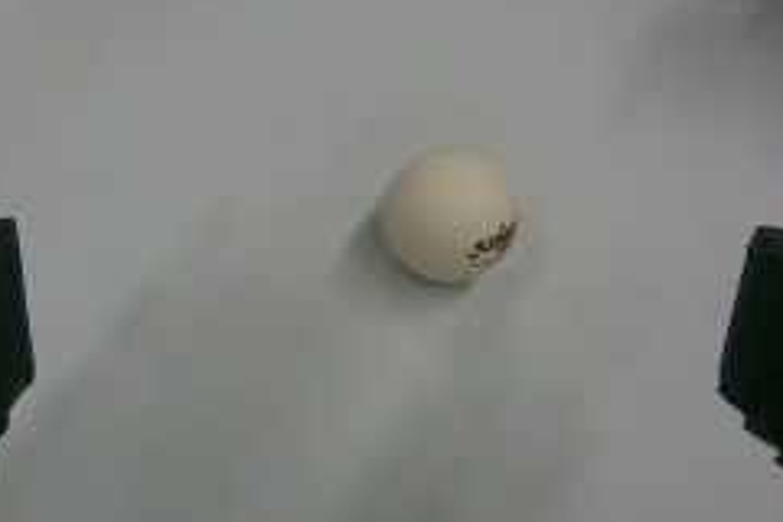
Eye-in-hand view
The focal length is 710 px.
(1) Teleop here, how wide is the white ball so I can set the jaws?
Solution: Maybe 3.7 cm.
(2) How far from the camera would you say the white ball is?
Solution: The depth is 19.7 cm.
